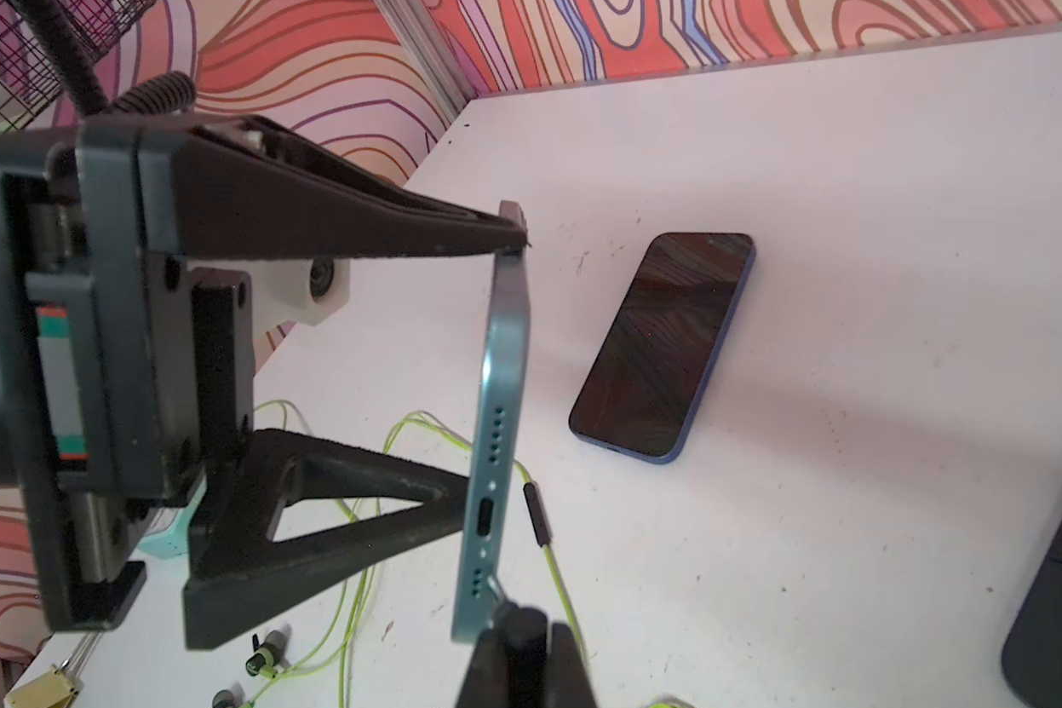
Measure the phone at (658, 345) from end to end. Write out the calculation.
True size ≈ 15.1 cm
Edge pixels: (618, 451), (702, 233)
Apparent size = √((702 − 618)² + (451 − 233)²) = 234 px
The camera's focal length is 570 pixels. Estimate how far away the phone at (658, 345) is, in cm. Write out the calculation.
Depth = focal length × true size / apparent size = 570 × 15.1 / 234 = 36.8 cm
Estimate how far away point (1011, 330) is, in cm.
26.1
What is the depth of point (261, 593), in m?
0.146
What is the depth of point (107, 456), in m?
0.121
